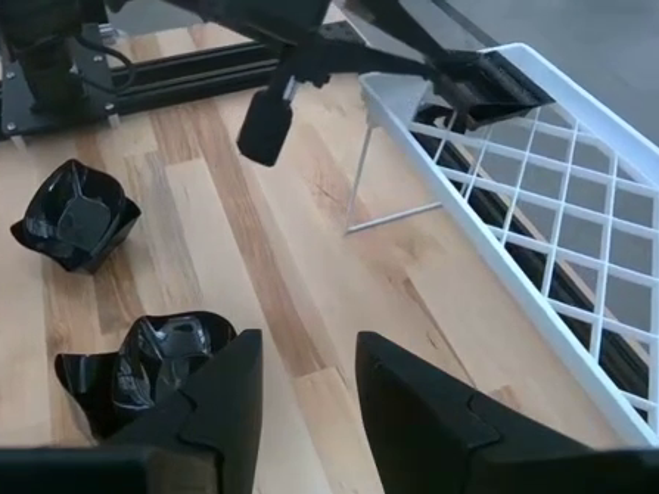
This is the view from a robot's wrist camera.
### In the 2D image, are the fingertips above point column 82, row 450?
Yes.

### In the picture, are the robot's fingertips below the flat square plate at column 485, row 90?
Yes.

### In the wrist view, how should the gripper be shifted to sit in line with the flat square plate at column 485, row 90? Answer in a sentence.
Translate 13.3 cm right and 5.5 cm up.

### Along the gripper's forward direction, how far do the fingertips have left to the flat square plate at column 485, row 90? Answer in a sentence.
That'd be 23.7 cm.

